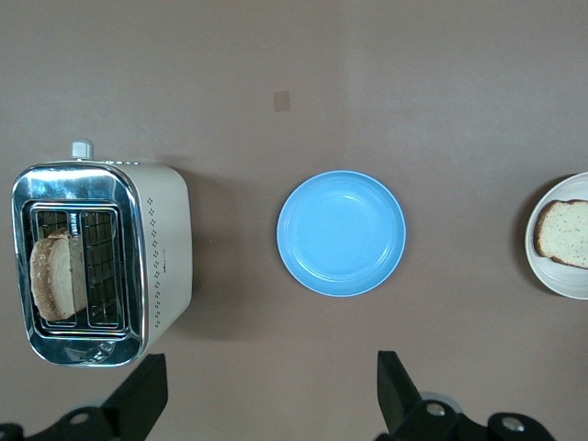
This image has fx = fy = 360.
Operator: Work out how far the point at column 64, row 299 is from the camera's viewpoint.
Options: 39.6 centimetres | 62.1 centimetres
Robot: 39.6 centimetres
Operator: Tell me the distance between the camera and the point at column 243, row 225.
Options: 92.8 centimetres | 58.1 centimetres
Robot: 58.1 centimetres
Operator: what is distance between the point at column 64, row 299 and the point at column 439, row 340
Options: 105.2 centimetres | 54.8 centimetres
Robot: 54.8 centimetres
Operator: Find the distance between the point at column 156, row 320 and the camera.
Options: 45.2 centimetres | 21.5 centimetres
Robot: 45.2 centimetres
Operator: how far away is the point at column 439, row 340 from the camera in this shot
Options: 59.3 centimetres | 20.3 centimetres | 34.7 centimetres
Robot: 59.3 centimetres
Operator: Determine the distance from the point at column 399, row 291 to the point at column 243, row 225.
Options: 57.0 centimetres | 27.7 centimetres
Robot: 27.7 centimetres
